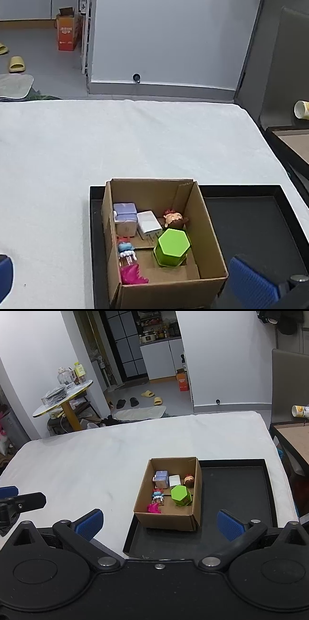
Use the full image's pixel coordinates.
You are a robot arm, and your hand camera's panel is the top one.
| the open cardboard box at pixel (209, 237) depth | 0.461 m |
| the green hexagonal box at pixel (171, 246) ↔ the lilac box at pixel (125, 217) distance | 0.084 m |
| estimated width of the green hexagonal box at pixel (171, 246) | 0.047 m |
